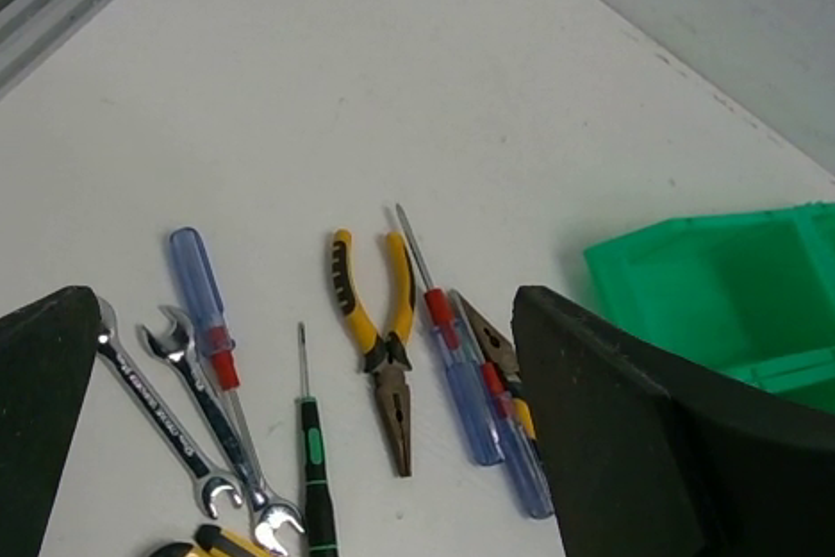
- Suppose the gripper doesn't move. Would the blue screwdriver at pixel (198, 295) need to move left to come in line with it? True or false?
- False
- the move from the blue screwdriver at pixel (198, 295) to the small green screwdriver at pixel (314, 473) in camera left/right, up/down, forward/back? Report lengths in cm.
- 7.0 cm right / 10.2 cm down / 1.7 cm back
